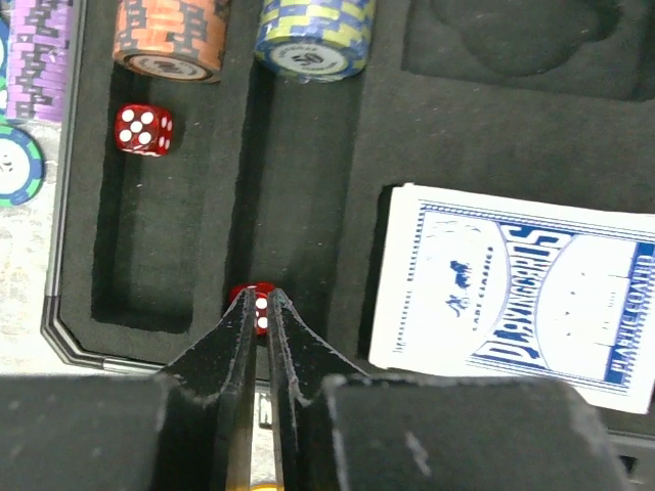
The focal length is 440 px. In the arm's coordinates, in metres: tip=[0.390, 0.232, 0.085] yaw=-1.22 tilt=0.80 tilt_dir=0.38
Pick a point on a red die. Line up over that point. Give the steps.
Red die: pixel (142, 122)
Spot straight below the gripper: (265, 278)
Error right in the picture ≈ -0.047 m
Error up in the picture ≈ 0.062 m
Picture right, in the arm's axes = (cos(yaw), sin(yaw)) = (cos(-1.22), sin(-1.22)) = (0.344, -0.939)
Picture up, in the arm's axes = (-sin(yaw), cos(yaw)) = (0.939, 0.344)
Move = error right × picture right + error up × picture up = -0.047 × (0.344, -0.939) + 0.062 × (0.939, 0.344) = (0.042, 0.065) m
Target = tip + move = (0.390, 0.232) + (0.042, 0.065) = (0.432, 0.297) m
Distance to move = √(0.042² + 0.065²) = 0.077 m
Already lined up (within 0.02 m)? 0.077 ≥ 0.02, so no
